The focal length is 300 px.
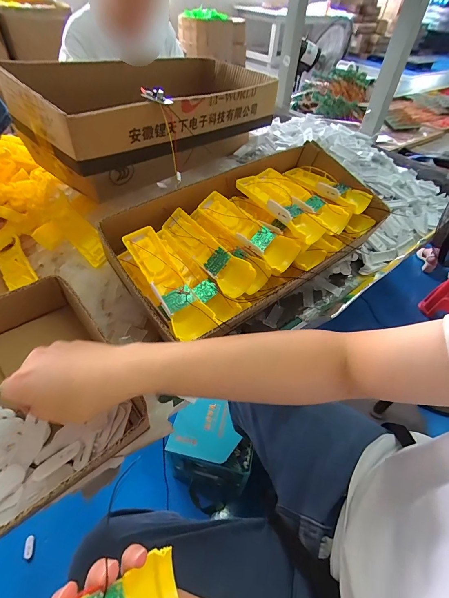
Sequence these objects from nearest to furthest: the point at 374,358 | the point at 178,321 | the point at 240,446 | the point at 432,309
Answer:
the point at 374,358 < the point at 178,321 < the point at 240,446 < the point at 432,309

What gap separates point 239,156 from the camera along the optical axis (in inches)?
26.94

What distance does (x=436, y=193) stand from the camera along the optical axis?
2.417 feet

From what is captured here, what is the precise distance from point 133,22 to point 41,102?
1024 mm

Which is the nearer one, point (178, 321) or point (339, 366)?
point (339, 366)

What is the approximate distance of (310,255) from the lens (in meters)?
0.480

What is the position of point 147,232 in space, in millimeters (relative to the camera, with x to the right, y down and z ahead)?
(-103, -88, 398)

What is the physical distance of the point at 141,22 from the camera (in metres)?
1.045

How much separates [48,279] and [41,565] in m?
0.943

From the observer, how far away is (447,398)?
0.866ft

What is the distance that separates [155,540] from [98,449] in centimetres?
21.9

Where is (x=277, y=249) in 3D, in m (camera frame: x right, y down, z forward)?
(0.078, -0.074, 0.439)

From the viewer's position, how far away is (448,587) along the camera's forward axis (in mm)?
221

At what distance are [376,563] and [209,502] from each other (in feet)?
2.441

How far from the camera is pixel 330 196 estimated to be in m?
0.525

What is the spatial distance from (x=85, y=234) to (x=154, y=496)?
0.723 metres

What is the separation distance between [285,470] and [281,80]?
4.018ft

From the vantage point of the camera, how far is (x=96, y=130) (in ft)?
1.205

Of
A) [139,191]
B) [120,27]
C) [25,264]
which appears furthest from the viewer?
[120,27]

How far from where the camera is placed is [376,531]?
320mm

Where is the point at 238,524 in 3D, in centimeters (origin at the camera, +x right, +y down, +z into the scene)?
(2.2, 35.0, 46.3)

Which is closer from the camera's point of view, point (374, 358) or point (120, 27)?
point (374, 358)

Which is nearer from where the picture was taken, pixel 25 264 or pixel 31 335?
pixel 31 335
